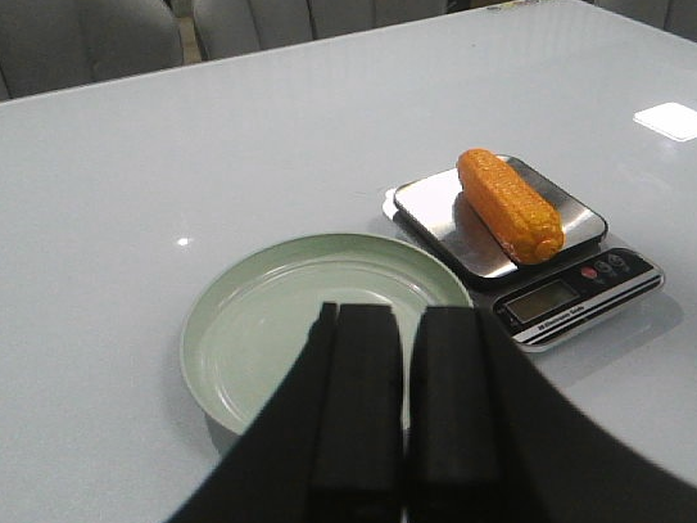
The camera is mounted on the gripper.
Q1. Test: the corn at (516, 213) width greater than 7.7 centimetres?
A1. no

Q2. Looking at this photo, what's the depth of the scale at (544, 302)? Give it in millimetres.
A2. 453

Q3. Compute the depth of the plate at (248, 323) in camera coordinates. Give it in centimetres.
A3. 44.9

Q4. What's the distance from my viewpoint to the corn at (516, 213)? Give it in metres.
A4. 0.455

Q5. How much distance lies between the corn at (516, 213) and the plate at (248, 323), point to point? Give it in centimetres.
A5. 20.7

